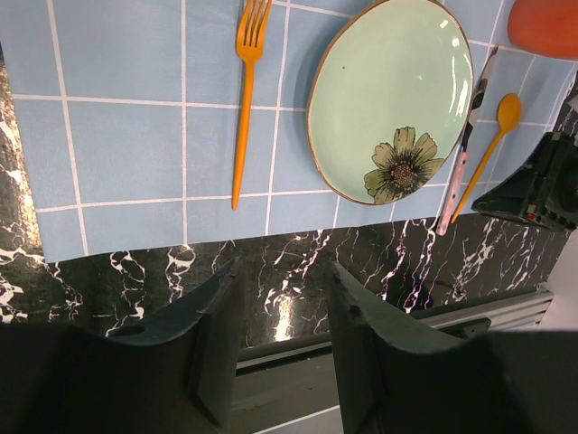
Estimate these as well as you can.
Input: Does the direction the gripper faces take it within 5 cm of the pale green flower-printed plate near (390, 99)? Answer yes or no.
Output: No
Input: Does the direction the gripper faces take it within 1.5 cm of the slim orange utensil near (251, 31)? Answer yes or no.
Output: No
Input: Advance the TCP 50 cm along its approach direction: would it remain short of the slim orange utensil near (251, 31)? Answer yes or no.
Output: No
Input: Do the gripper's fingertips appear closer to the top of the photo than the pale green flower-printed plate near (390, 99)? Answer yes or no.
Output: No
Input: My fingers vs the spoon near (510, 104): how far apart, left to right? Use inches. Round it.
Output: Right: 11 in
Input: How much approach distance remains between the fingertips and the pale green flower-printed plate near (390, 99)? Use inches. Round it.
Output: 9 in
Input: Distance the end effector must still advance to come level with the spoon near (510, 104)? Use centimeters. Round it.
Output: 32 cm
